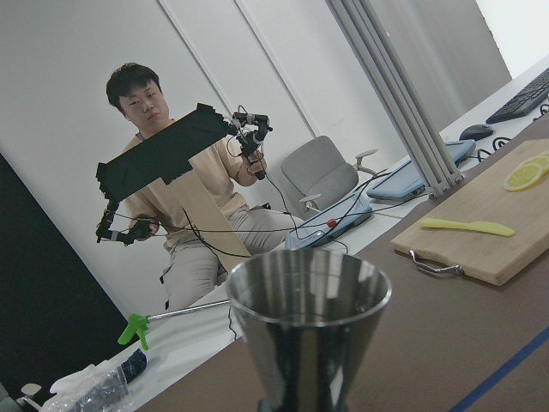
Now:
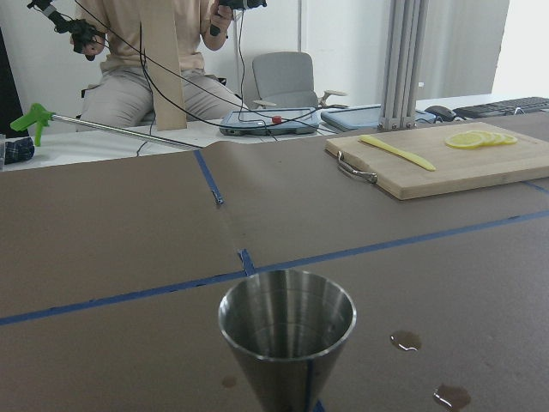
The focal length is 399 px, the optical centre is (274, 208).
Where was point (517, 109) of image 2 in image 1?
out of view
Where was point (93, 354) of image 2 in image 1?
out of view
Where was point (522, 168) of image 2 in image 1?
out of view
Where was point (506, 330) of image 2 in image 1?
out of view
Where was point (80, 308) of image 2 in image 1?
out of view
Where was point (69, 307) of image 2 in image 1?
out of view
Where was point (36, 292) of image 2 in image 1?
out of view
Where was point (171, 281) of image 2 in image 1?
out of view
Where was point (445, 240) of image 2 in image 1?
out of view
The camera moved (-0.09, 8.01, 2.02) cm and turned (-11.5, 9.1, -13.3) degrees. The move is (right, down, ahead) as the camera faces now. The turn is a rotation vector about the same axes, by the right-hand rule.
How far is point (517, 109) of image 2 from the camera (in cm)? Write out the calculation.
In image 1: out of view, so can't triangulate
Estimated depth ≈ 132.9 cm
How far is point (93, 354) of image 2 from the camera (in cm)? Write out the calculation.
In image 1: out of view, so can't triangulate
Estimated depth ≈ 27.9 cm
